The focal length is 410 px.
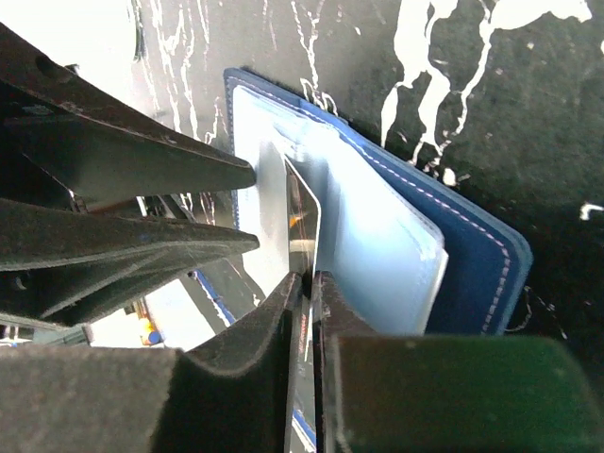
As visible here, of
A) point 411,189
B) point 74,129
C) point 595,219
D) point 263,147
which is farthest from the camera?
point 263,147

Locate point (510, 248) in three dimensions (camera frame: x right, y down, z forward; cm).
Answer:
(4.7, 0.5, 8.9)

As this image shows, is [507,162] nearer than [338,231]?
Yes

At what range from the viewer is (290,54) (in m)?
0.150

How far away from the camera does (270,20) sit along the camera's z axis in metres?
0.154

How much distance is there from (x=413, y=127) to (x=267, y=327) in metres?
0.067

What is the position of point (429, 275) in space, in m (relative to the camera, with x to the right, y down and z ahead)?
(0.034, 0.013, 0.108)

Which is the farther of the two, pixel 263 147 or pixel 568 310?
pixel 263 147

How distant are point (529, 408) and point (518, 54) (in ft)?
0.256

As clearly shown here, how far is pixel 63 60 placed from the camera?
1.986ft

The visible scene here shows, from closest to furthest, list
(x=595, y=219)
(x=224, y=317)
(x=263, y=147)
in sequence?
(x=595, y=219), (x=263, y=147), (x=224, y=317)

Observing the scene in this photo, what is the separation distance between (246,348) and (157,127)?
0.333 ft

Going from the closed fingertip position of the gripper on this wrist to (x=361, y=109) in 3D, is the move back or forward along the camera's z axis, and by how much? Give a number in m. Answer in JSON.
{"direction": "back", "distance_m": 0.021}

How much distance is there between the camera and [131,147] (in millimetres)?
148

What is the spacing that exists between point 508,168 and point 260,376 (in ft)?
0.233

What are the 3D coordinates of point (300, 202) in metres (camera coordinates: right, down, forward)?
(0.000, -0.008, 0.146)

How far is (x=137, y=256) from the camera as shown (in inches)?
5.69

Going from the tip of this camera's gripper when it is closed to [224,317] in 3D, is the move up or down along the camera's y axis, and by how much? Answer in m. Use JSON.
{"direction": "down", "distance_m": 0.058}

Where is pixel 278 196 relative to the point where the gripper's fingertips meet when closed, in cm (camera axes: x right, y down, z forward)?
(-1.0, -3.1, 1.5)

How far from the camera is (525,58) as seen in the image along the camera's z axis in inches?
3.21

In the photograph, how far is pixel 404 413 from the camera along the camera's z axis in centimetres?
3.0

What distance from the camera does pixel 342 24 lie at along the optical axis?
0.404 feet

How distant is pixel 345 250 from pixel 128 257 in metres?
0.074

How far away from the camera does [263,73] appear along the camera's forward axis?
0.560ft

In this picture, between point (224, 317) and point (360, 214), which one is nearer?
point (360, 214)

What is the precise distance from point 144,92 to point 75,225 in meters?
0.247

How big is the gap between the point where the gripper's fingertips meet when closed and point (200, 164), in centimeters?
6.1
